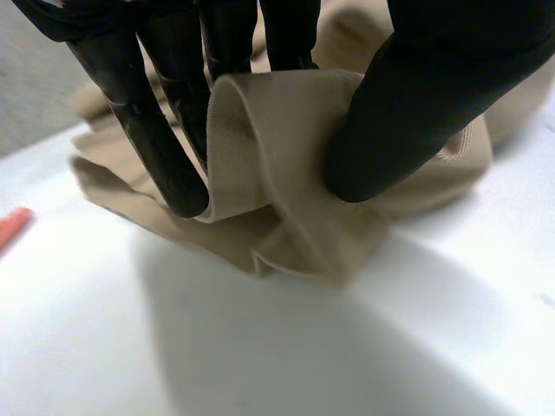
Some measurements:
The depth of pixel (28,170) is 15.1 in.
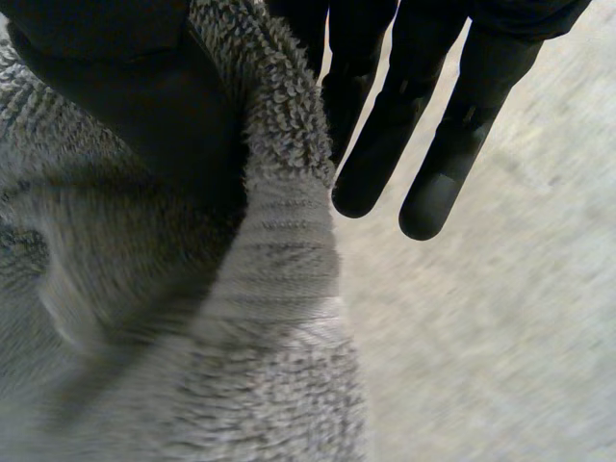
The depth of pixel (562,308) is 21.8 in.
